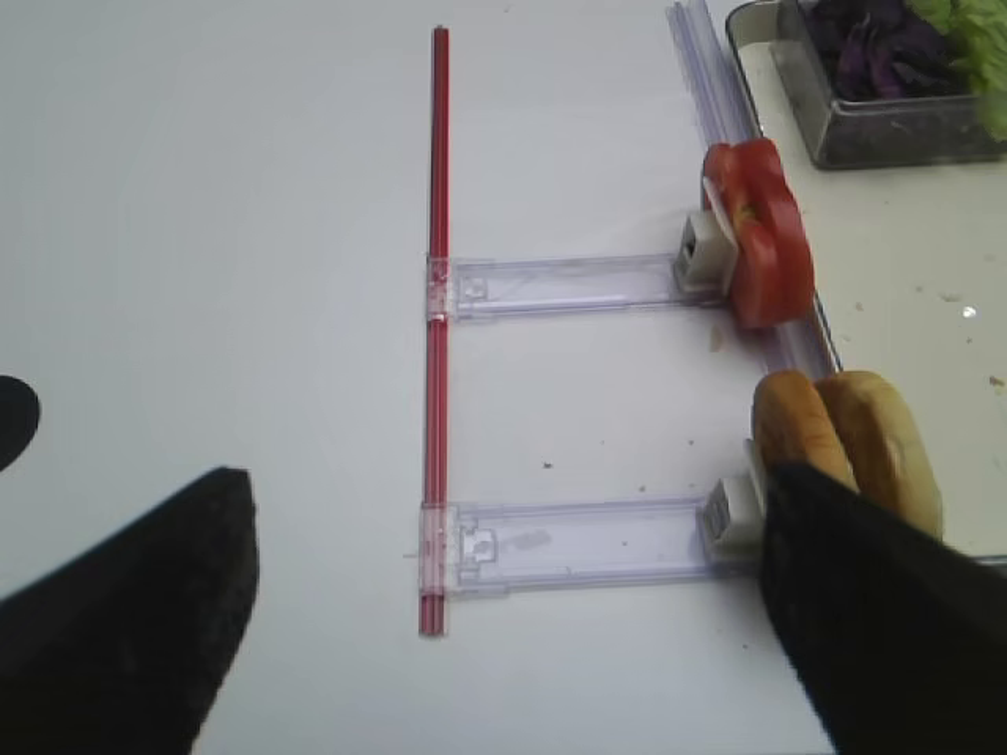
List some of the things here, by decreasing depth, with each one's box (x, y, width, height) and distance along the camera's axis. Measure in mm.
- clear plastic rail: [666, 0, 91, 145], 474 mm
- purple cabbage: [807, 0, 161, 101], 461 mm
- clear plastic container: [773, 0, 234, 168], 423 mm
- clear plastic rail: [428, 253, 296, 68], 409 mm
- white tray: [729, 3, 278, 552], 404 mm
- red tomato slice: [703, 138, 110, 189], 337 mm
- red plastic strip: [420, 27, 30, 610], 331 mm
- bread bun: [752, 371, 106, 120], 267 mm
- bread bun: [817, 371, 125, 167], 260 mm

